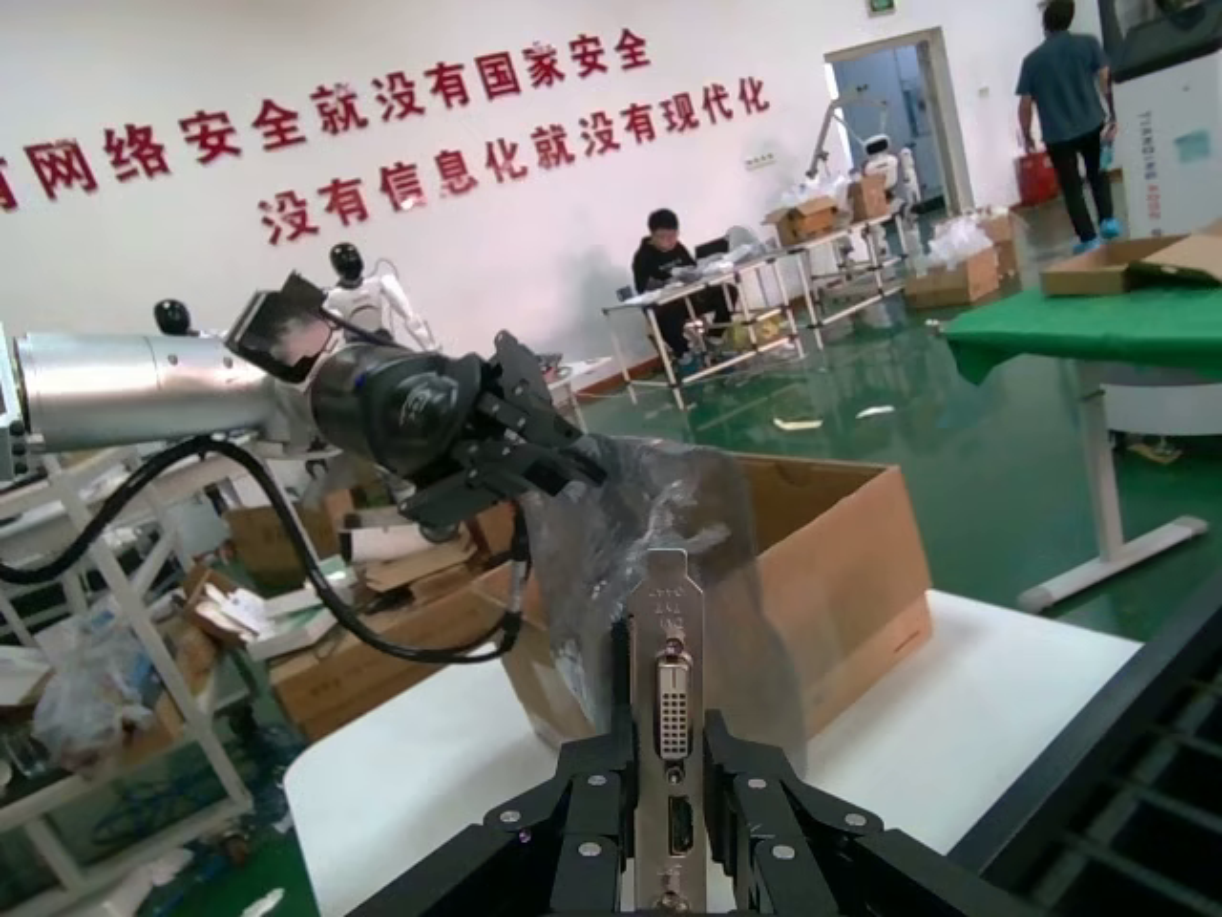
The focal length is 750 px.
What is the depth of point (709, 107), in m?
5.527
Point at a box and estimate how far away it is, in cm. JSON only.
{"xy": [944, 287], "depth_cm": 461.4}
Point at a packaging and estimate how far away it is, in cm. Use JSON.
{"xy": [804, 220], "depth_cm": 472.3}
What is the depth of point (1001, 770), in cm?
50.1
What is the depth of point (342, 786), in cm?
73.8
